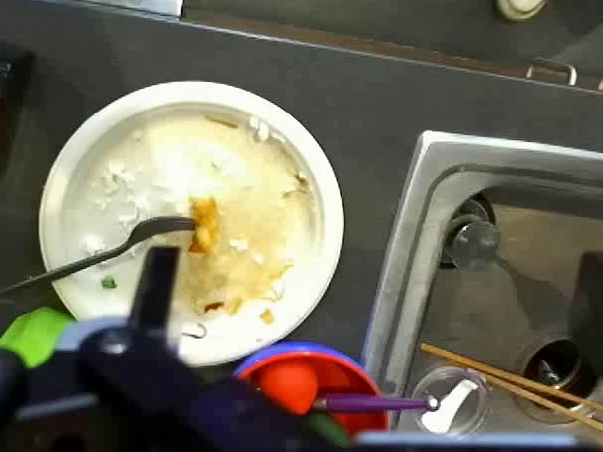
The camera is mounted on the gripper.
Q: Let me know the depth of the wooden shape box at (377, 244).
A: The camera can't see the wooden shape box from here.
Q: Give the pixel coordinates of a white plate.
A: (330, 217)
